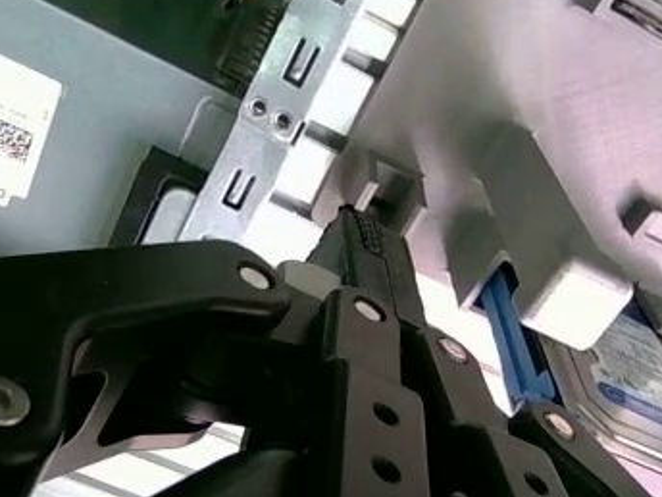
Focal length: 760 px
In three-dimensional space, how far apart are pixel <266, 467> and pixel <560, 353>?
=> approx 24cm
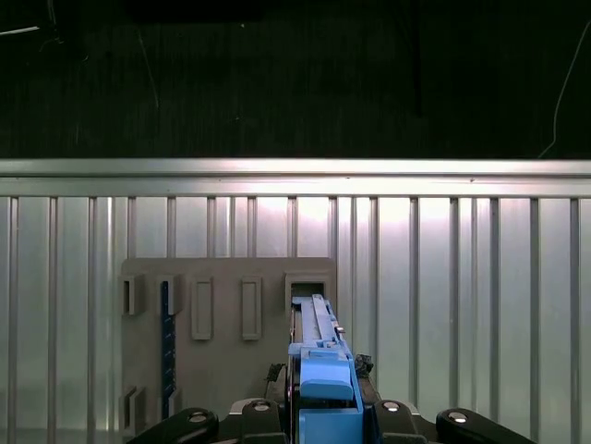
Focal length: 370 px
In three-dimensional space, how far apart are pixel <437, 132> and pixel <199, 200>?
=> approx 99cm
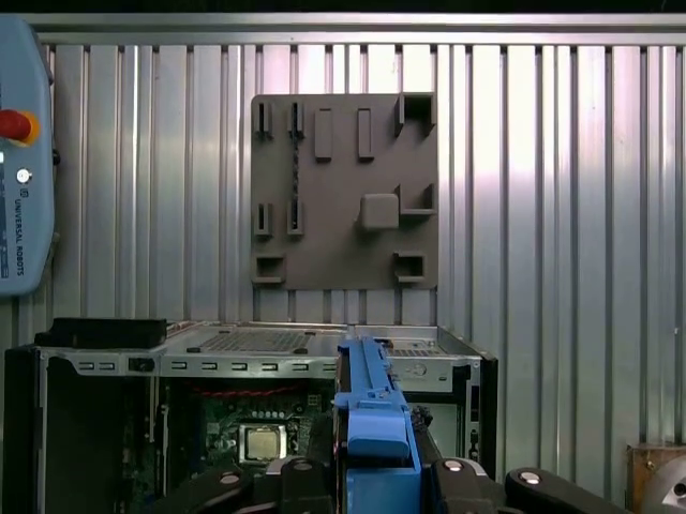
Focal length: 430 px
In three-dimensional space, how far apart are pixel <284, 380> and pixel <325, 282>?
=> approx 17cm
